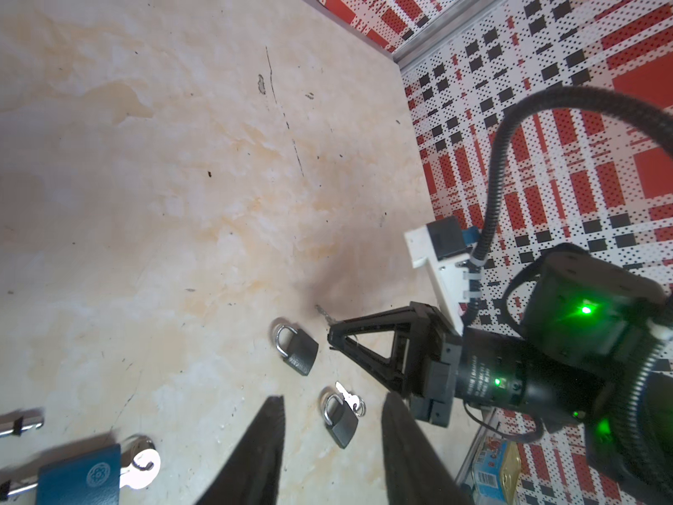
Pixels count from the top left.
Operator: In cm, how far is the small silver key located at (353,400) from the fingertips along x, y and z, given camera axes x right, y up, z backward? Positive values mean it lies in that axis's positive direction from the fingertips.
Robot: (2.4, -10.8, -22.6)
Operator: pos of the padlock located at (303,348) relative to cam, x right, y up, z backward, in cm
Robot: (-2.9, -8.9, -27.4)
